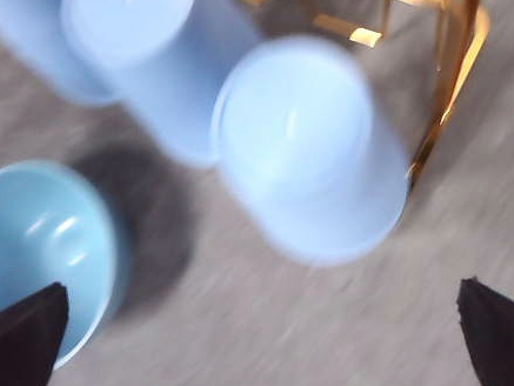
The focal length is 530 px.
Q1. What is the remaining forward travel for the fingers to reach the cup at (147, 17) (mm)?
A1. The remaining forward travel before the fingers are even with the cup at (147, 17) is 107 mm.

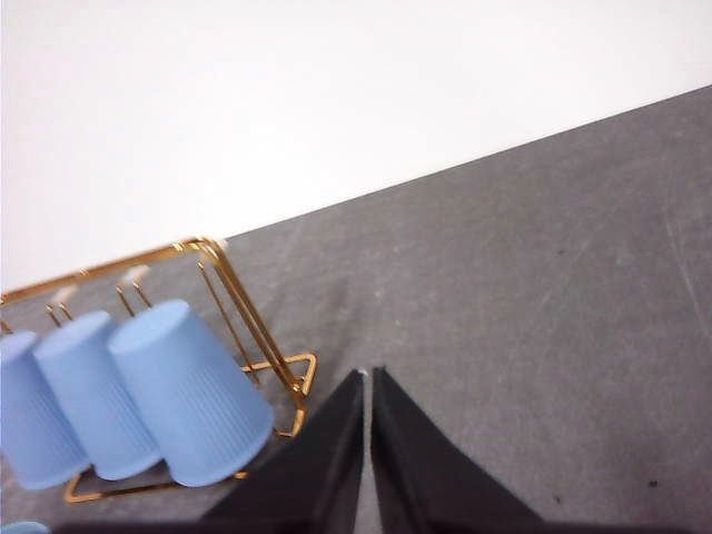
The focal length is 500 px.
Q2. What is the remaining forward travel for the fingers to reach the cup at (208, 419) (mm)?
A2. The remaining forward travel before the fingers are even with the cup at (208, 419) is 172 mm.

